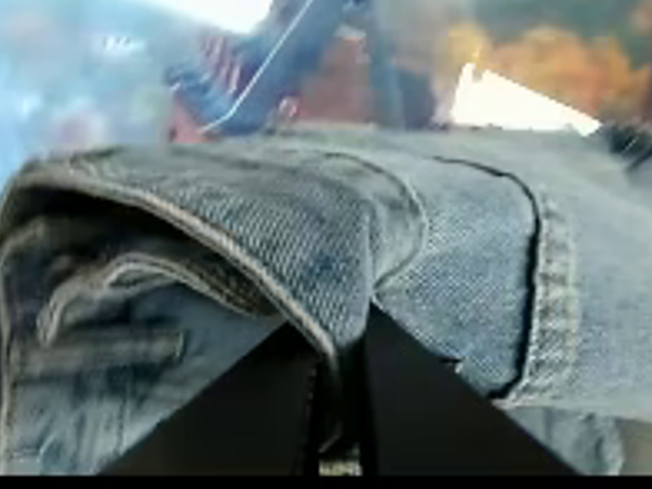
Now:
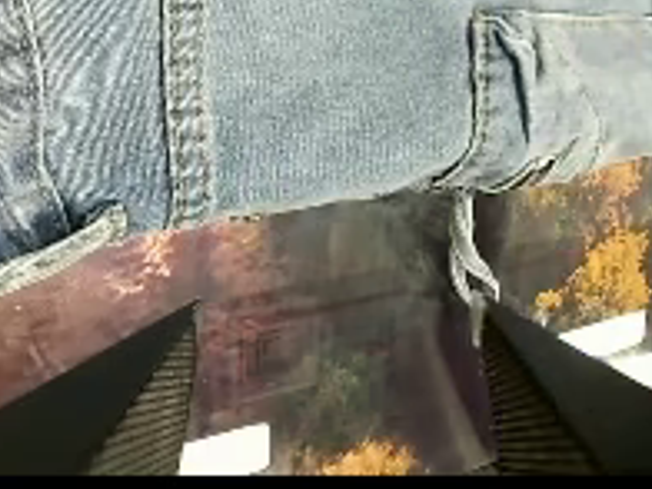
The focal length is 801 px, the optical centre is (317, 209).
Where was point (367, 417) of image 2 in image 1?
out of view
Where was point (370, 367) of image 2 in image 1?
out of view
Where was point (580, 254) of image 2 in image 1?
out of view
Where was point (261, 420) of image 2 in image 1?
out of view
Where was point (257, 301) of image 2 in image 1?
out of view
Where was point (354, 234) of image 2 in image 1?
out of view
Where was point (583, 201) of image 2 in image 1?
out of view
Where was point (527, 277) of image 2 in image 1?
out of view
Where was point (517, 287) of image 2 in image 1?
out of view
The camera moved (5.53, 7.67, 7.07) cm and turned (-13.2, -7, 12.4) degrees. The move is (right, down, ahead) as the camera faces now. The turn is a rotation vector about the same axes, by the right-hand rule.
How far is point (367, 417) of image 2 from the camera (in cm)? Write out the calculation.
Same point in image 1: out of view, so can't triangulate
Depth by eye ≈ 34.5 cm
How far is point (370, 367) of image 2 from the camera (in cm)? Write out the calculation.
Same point in image 1: out of view, so can't triangulate
Depth by eye ≈ 33.9 cm
